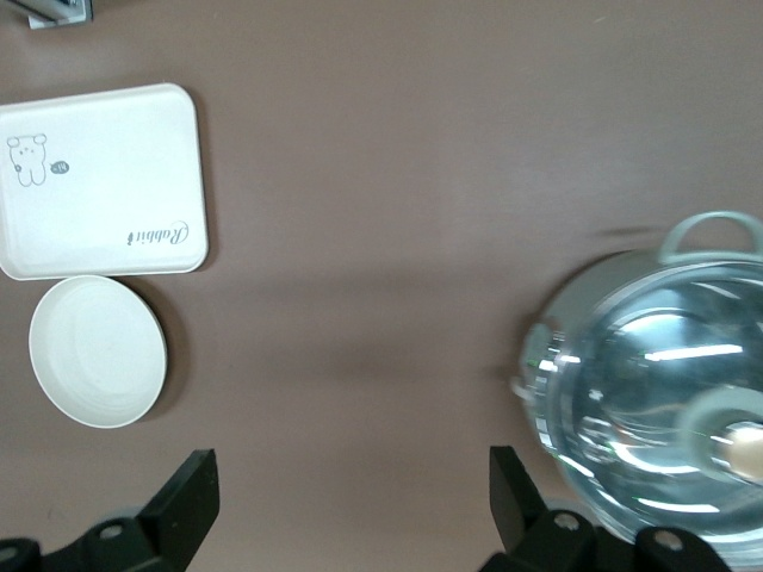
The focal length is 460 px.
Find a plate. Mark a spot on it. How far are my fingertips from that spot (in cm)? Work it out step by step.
Where the fingertips would meet: pixel (354, 455), depth ≈ 16.4 cm
Plate: pixel (97, 340), depth ≈ 60.4 cm
Forward = object depth - fingertip depth = 60.4 - 16.4 = 44.0 cm
Right of the fingertips ≈ -36.9 cm
Down from the fingertips ≈ 0.9 cm
Straight-line distance = √(forward² + right² + down²) = √(44.0² + (-36.9)² + 0.9²) = 57.4 cm
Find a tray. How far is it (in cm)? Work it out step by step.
Pixel: (101, 191)
Edges: (96, 93), (104, 275)
Size in the image = √((104 - 96)² + (275 - 93)²) = 182 px
Physical size ≈ 22.3 cm
Distance = focal length × physical size / size in the image = 460 × 22.3 / 182 = 56.4 cm
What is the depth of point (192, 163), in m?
0.54
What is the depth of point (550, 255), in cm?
47.9
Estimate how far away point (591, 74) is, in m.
0.45
